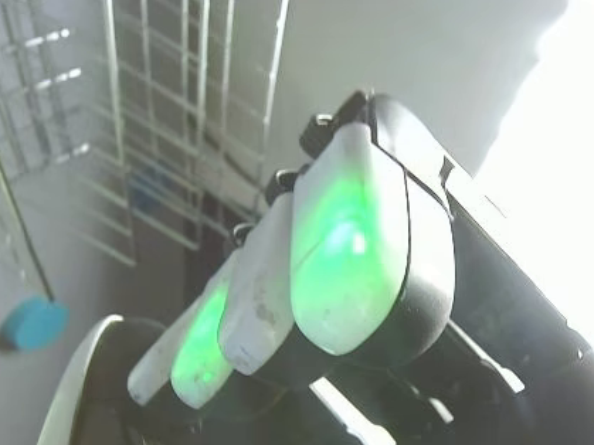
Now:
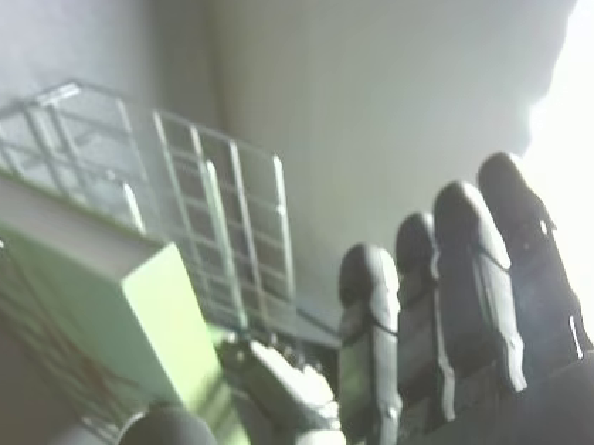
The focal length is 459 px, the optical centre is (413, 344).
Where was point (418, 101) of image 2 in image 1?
out of view
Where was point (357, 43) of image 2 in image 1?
out of view
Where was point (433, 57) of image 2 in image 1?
out of view
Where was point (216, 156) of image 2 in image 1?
out of view
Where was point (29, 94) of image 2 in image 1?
out of view
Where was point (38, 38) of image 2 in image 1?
out of view
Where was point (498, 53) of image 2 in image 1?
out of view
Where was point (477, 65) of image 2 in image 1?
out of view
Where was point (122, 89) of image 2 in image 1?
out of view
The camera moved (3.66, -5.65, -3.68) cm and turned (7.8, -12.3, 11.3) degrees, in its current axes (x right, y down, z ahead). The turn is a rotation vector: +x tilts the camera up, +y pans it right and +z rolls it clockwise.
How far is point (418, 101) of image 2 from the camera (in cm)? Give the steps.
Match in image 1: out of view, so can't triangulate
Depth: about 34.9 cm
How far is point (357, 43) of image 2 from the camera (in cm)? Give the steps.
Match in image 1: out of view, so can't triangulate
Depth: about 33.2 cm
